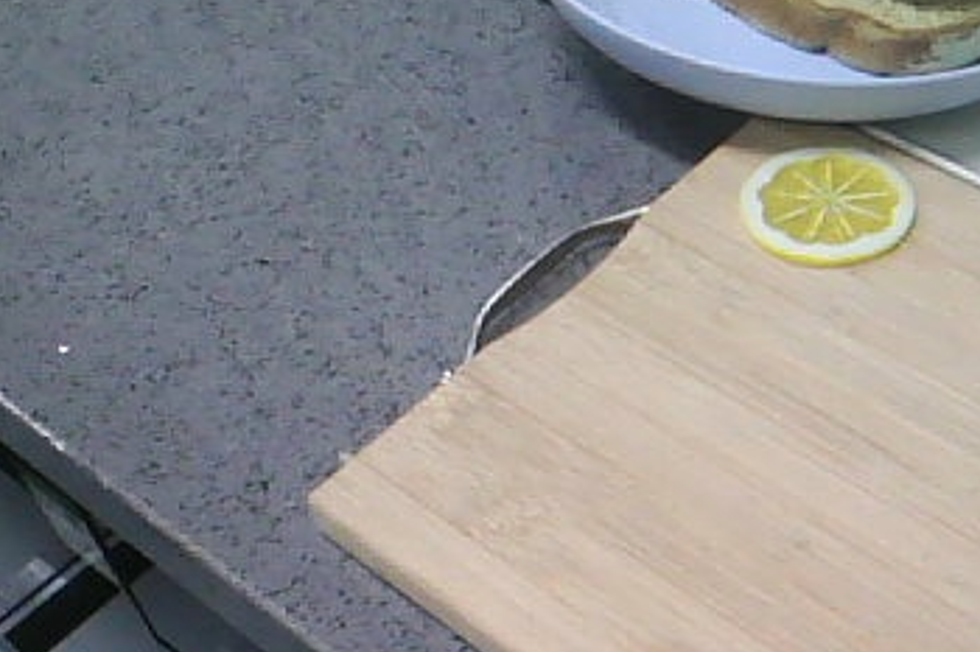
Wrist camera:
1. Horizontally speaking, does the lemon need to move left or right to be in the middle of the image?
left
2. Is the 100 millimetres opening of the gripper too small for the lemon? True or false?
false
